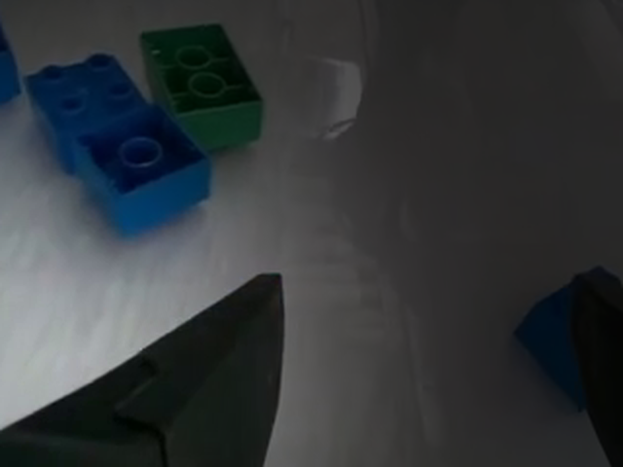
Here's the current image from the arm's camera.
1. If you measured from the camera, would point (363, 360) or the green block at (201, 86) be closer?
Point (363, 360)
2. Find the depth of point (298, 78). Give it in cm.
26.9 cm
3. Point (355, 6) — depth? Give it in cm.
31.0 cm
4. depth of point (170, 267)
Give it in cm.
20.4 cm
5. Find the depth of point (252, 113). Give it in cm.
22.4 cm
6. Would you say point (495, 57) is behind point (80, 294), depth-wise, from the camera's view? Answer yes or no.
Yes
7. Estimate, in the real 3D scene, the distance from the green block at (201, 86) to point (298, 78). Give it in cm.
5.4 cm
